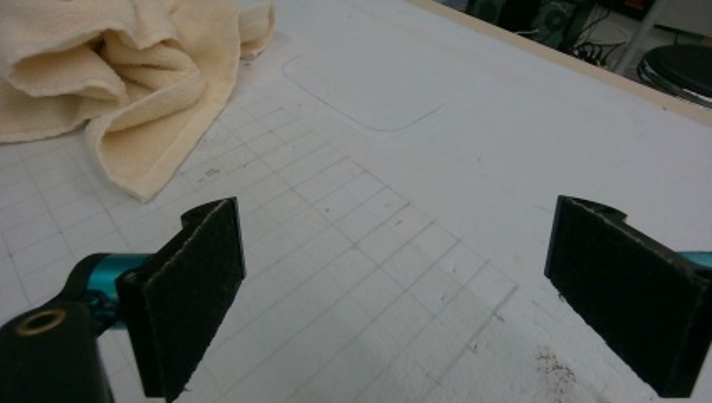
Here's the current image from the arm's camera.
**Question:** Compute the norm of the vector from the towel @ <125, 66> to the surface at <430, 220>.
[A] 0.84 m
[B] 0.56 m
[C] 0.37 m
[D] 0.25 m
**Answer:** D

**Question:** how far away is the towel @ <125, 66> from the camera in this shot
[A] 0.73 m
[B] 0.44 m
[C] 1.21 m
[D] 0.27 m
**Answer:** D

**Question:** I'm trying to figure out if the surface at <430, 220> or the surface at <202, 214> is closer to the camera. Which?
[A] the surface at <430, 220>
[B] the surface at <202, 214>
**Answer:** B

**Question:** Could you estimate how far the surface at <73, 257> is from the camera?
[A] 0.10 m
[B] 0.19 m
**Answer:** B

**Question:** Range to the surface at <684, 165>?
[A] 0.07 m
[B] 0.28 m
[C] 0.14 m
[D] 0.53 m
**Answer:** B

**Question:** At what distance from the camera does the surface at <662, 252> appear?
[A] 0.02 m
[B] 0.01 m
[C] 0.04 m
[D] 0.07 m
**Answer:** D

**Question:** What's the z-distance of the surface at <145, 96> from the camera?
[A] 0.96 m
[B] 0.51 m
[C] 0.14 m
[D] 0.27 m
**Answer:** D

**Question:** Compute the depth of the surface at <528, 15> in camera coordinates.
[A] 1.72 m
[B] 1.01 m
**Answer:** A

